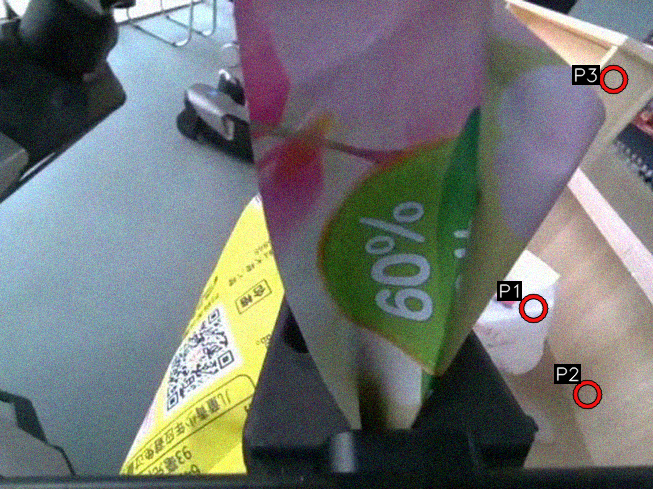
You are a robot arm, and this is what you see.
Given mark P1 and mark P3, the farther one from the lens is mark P3.
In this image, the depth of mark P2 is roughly 64.5 centimetres.
